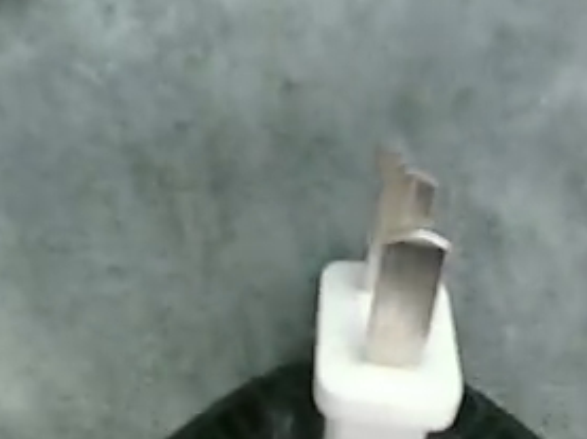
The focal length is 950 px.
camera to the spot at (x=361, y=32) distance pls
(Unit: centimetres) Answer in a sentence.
The spot at (x=361, y=32) sits 10.7 cm from the camera.
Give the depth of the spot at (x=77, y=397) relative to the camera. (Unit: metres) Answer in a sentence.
From where the picture was taken, the spot at (x=77, y=397) is about 0.125 m away.
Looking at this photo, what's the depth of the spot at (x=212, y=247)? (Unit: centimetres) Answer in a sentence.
Relative to the camera, the spot at (x=212, y=247) sits at a depth of 11.7 cm.
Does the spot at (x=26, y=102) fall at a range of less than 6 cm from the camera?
no
